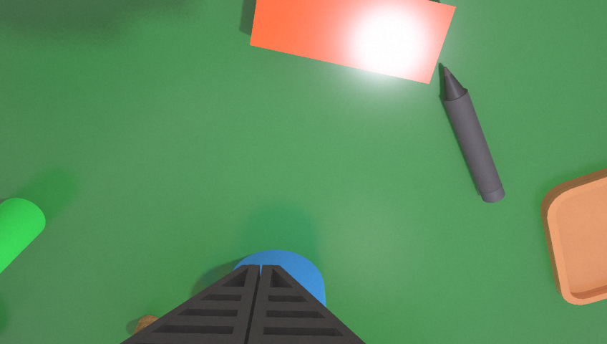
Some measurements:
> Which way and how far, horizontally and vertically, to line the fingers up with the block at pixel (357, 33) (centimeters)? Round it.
4 centimeters right, then 3 centimeters up
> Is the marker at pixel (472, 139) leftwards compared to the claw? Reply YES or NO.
NO
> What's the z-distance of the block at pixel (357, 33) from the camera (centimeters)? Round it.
26 centimeters
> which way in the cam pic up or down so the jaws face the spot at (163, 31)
up
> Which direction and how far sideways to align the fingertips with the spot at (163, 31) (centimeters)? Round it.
9 centimeters left
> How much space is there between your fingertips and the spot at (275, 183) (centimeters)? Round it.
25 centimeters
